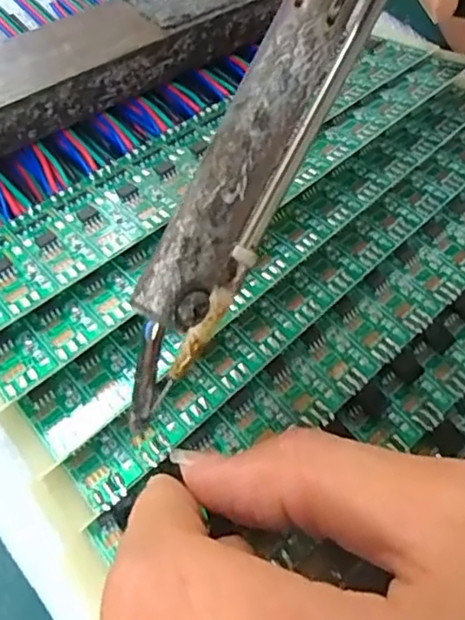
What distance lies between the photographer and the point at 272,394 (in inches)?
5.79

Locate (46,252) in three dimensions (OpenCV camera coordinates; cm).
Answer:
(-4.5, -1.5, 14.6)

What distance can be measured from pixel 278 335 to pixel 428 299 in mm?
41

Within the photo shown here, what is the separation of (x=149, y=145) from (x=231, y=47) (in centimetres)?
4.9

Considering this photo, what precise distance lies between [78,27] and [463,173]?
0.122m

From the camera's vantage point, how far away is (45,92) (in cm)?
15.8

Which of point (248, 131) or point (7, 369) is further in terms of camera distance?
point (7, 369)

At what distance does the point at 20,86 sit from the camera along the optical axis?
0.158 meters

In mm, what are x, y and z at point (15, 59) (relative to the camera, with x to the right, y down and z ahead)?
(-62, -72, 166)

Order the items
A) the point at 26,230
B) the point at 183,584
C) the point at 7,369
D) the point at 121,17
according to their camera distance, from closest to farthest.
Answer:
the point at 183,584 < the point at 7,369 < the point at 26,230 < the point at 121,17

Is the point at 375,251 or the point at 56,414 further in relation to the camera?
the point at 375,251

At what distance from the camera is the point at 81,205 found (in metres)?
0.157

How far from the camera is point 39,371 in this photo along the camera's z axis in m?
0.131

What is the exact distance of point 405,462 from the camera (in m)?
0.113

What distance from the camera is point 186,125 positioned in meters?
0.173

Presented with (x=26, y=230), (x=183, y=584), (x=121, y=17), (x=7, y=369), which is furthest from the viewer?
(x=121, y=17)

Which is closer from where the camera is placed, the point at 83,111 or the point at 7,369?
the point at 7,369

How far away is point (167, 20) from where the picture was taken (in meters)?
0.172

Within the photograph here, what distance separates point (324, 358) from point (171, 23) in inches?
4.20

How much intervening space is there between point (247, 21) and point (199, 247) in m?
0.112

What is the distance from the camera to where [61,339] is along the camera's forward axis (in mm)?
136

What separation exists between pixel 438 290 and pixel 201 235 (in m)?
0.079

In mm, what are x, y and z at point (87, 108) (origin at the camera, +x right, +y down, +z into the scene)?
(-42, -59, 171)
